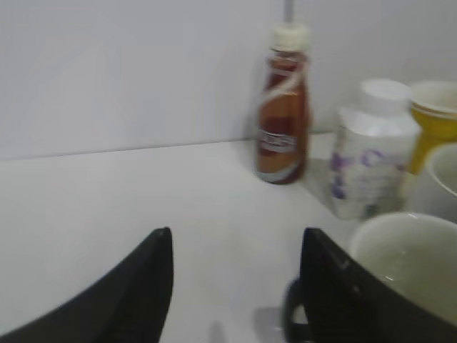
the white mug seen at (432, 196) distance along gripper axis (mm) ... 116
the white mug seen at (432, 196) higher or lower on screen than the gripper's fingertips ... higher
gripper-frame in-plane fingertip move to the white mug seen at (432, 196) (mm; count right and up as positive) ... (135, -37)
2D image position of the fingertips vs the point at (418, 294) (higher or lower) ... higher
